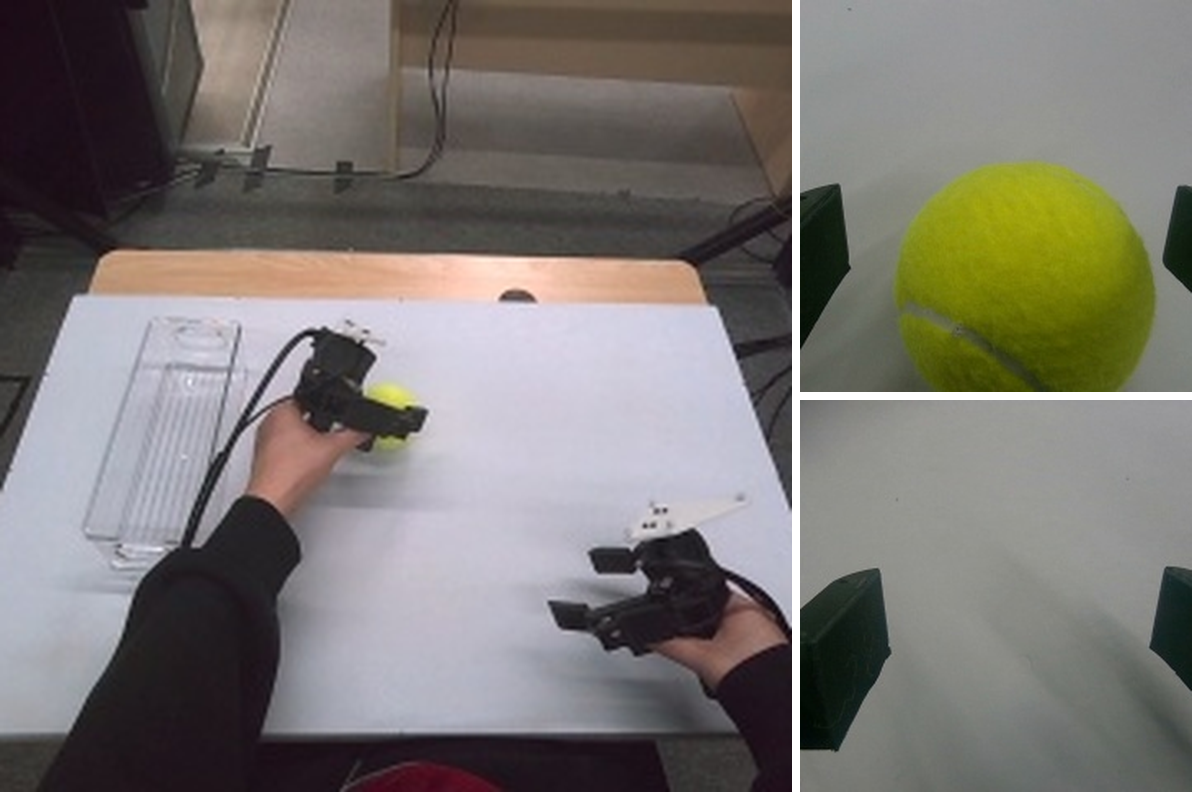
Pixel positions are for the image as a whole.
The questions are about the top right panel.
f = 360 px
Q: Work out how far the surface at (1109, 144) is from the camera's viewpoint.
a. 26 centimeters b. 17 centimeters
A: b
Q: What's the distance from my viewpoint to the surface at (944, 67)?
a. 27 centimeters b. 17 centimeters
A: b
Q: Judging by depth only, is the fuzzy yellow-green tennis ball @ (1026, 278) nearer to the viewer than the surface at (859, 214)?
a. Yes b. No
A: a
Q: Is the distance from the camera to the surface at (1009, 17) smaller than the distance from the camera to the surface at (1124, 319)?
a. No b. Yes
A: a
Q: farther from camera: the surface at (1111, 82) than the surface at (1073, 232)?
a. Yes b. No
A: a
